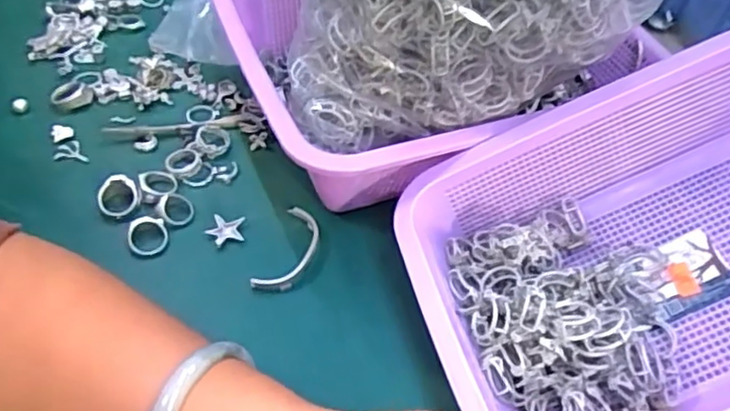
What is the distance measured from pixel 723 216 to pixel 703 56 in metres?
0.097

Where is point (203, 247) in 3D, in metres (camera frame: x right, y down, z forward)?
(-0.101, 0.026, 0.401)

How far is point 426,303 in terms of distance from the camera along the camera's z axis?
1.141ft

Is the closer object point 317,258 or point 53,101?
point 317,258

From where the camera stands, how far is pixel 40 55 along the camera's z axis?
49.4 centimetres

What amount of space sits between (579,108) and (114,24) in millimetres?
388

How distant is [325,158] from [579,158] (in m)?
0.158

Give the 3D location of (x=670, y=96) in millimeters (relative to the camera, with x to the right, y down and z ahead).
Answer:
(183, -65, 364)

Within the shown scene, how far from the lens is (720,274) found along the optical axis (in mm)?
350

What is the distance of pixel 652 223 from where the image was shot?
0.384 m

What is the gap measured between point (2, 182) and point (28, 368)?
19.2 cm

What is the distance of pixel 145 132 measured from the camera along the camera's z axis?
452 millimetres

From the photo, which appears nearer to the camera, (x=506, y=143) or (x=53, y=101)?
(x=506, y=143)

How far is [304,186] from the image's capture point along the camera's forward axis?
43.6 centimetres

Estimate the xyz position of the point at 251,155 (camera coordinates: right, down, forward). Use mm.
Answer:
(-82, -37, 457)

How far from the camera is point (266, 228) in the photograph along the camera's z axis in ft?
1.363

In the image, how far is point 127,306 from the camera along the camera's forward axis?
29.1 cm

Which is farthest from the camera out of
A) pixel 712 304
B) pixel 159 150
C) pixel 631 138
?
pixel 159 150

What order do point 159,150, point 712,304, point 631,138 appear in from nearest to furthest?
point 712,304 < point 631,138 < point 159,150

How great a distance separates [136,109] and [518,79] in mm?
279

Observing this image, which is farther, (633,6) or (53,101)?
(53,101)

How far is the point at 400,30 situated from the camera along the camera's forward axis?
0.345 metres

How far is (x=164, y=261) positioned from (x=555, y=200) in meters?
0.248
